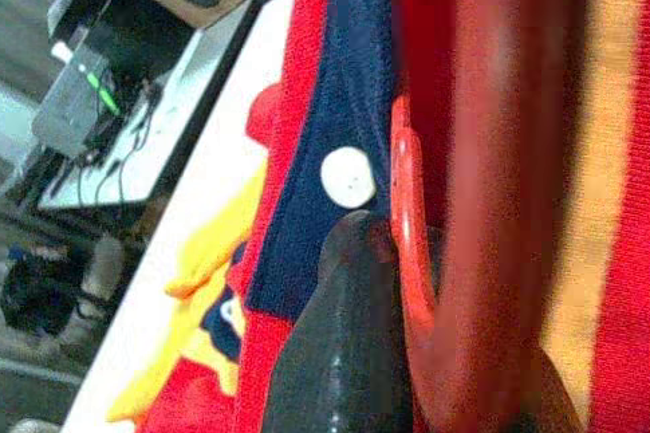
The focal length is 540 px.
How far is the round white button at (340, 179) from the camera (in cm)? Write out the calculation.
Real span: about 1.1 cm
Opposite edges: (322, 186), (371, 169)
Apparent span = sqrt((371 - 322)^2 + (186 - 169)^2) = 52 px
Depth = focal length * real span / apparent span = 540 * 1.1 / 52 = 11.4 cm
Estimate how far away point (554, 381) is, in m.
0.069
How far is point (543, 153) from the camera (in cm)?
6.1
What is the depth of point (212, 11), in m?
1.026
